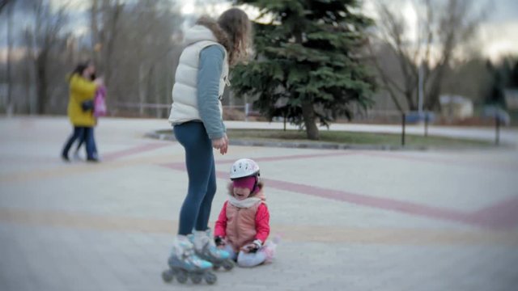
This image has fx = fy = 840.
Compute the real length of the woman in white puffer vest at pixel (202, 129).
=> 1.49 metres
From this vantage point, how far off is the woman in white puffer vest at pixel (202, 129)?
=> 5.22 metres
